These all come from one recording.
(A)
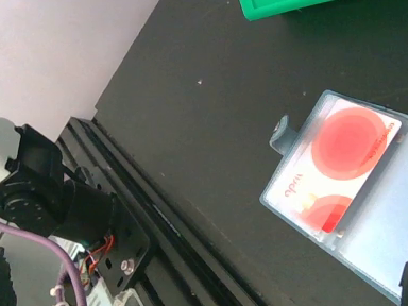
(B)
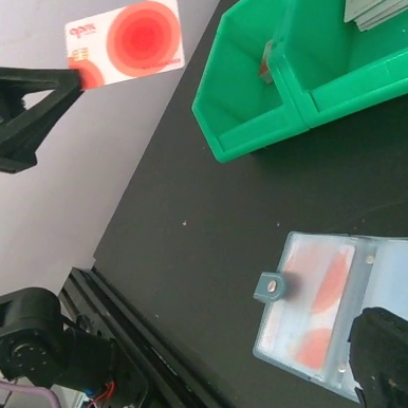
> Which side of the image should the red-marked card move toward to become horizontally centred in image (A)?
Left
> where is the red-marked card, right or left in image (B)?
Left
